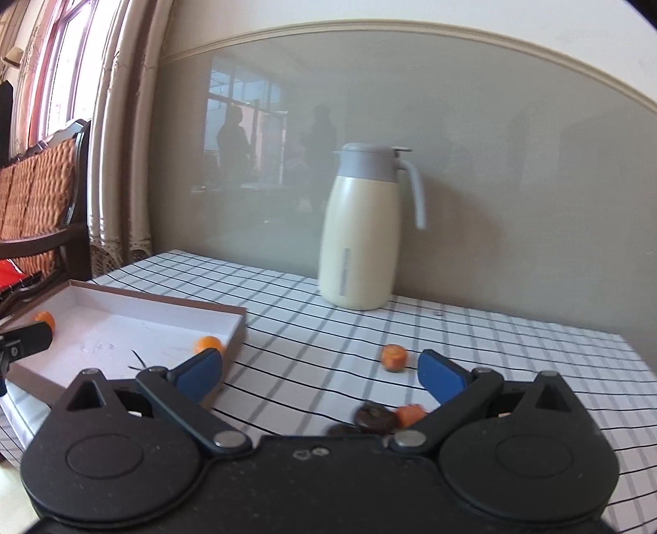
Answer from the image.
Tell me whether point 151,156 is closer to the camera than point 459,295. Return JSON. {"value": false}
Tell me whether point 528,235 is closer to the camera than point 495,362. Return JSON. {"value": false}
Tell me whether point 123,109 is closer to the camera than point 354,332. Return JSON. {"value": false}
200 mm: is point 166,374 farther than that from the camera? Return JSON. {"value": false}
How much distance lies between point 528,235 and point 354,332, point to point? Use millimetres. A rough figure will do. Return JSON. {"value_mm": 396}
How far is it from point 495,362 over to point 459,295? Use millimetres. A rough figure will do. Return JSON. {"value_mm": 214}
